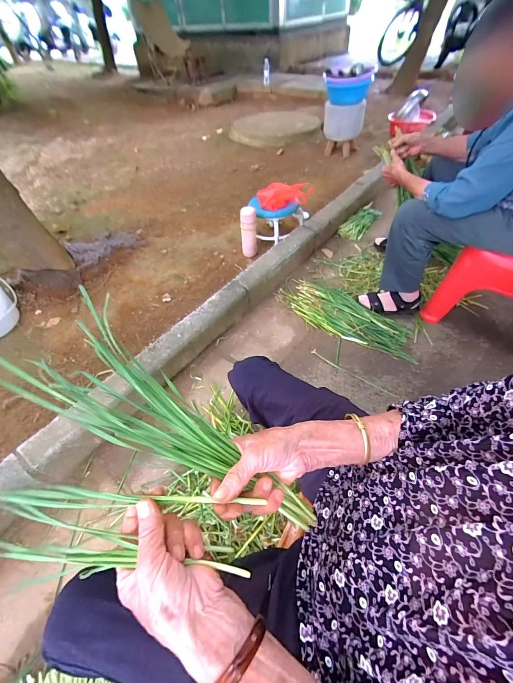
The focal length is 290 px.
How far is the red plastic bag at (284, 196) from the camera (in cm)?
139.4
